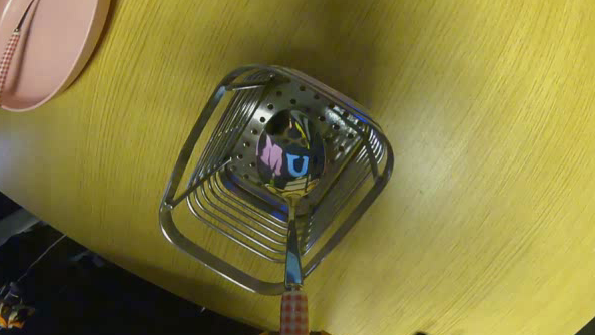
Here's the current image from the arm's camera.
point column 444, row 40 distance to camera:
19 cm
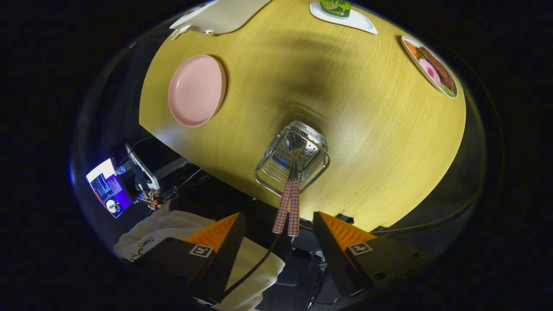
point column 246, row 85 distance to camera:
23 cm
